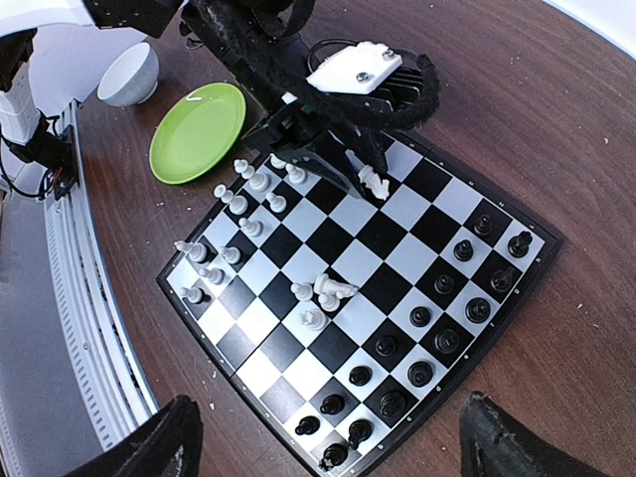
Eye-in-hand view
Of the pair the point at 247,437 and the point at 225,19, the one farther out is the point at 247,437.
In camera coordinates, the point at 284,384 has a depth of 10.3 inches.
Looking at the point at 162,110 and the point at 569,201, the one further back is the point at 162,110.
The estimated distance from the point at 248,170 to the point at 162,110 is 10.7 inches.
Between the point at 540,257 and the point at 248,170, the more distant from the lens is the point at 248,170.
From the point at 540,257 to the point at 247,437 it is 11.7 inches.
